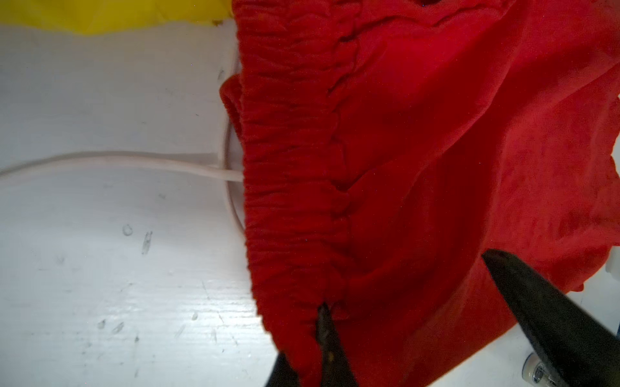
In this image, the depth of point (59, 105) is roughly 9.8 centimetres.
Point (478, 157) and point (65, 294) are 25.5 centimetres apart.
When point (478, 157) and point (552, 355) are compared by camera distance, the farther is point (478, 157).
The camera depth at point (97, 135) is 10.5 centimetres.
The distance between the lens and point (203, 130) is 12.2 centimetres.
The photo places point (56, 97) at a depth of 9.8 centimetres.
